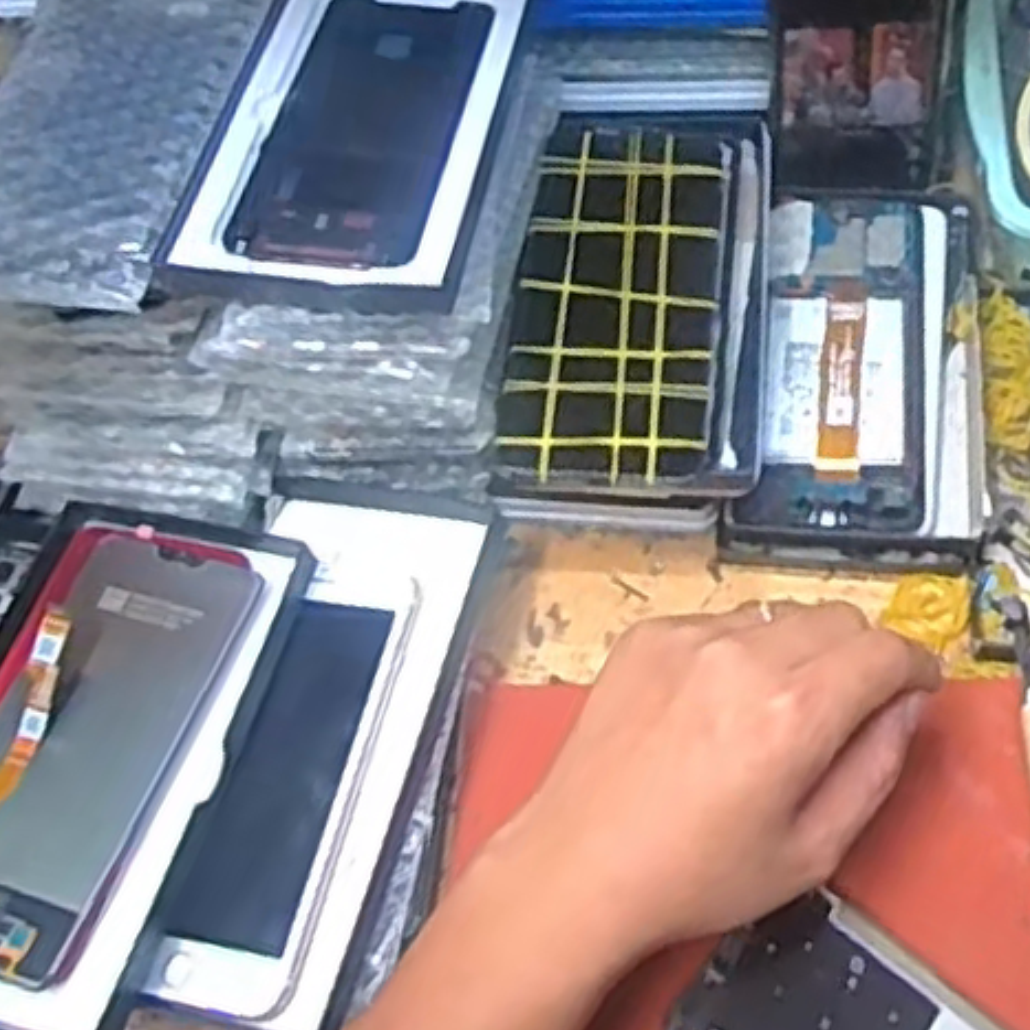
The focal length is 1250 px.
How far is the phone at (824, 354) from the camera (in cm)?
53.0
